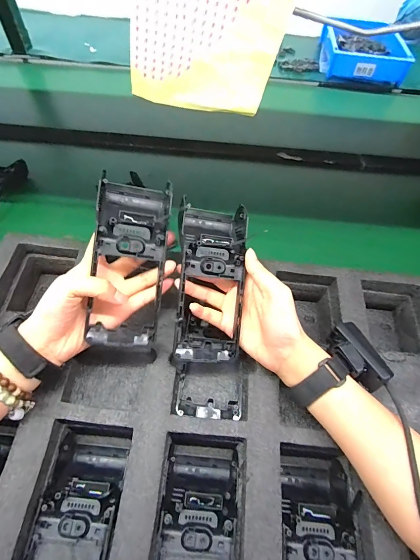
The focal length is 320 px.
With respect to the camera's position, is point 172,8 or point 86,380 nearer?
point 172,8

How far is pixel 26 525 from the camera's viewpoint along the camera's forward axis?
29.3 cm

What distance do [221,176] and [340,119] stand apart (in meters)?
0.433

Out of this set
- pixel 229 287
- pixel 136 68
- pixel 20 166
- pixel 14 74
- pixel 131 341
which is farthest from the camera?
pixel 14 74

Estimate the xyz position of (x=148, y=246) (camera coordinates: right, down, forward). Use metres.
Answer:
(-0.064, -0.035, 0.339)

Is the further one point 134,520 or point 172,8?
point 134,520

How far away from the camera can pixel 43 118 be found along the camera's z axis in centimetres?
100.7

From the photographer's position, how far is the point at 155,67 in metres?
0.285

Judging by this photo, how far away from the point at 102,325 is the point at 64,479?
0.177 meters

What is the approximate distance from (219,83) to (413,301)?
1.227 ft

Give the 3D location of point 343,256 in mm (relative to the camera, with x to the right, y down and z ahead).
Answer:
(250, -43, 603)

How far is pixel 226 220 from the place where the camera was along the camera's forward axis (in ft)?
1.321

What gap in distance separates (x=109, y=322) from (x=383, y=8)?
63.12 inches

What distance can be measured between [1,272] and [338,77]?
966mm

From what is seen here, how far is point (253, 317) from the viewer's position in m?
0.357

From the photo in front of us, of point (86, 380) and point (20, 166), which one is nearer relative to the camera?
point (86, 380)

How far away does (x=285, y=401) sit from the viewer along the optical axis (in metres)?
0.376

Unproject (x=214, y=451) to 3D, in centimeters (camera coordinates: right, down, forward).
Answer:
(0.6, 20.5, 38.5)

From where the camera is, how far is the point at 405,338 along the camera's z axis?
45.0 cm

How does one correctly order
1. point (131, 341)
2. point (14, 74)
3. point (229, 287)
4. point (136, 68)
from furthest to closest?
point (14, 74)
point (229, 287)
point (131, 341)
point (136, 68)

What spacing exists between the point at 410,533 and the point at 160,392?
253 mm

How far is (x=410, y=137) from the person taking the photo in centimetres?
82.1

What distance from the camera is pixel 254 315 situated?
0.357 m
